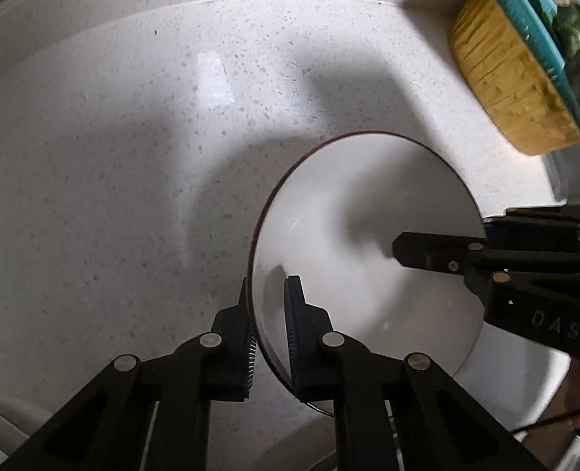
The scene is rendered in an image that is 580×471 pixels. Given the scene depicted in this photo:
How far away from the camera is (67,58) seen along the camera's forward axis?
12.4 cm

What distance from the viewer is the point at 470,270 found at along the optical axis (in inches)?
4.17

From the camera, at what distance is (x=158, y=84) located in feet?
0.466

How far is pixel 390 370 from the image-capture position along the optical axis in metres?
0.069

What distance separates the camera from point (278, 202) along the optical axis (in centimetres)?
11.8

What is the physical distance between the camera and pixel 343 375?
0.216 ft

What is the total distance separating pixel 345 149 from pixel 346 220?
4.3 centimetres

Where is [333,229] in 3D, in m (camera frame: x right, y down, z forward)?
(0.024, -0.003, 0.150)

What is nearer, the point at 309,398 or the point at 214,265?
the point at 309,398

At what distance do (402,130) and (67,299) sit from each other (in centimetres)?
24.4

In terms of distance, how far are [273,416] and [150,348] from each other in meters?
0.078

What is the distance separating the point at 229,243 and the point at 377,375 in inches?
3.93

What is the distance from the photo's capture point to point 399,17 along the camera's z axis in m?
0.212

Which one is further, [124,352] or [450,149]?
[450,149]

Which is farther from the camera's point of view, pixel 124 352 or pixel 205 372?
pixel 124 352

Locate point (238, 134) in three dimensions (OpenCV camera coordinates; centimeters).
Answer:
(-3.0, -5.8, 15.1)

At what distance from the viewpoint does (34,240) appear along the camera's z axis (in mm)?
111

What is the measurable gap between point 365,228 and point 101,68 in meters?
0.206

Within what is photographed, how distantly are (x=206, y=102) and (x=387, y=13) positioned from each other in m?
0.224

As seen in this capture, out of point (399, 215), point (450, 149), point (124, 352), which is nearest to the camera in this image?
point (124, 352)

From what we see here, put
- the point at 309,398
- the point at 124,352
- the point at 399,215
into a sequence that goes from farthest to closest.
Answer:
1. the point at 399,215
2. the point at 124,352
3. the point at 309,398

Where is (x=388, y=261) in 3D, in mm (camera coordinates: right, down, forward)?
(59, 16, 159)

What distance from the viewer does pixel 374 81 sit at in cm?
18.3
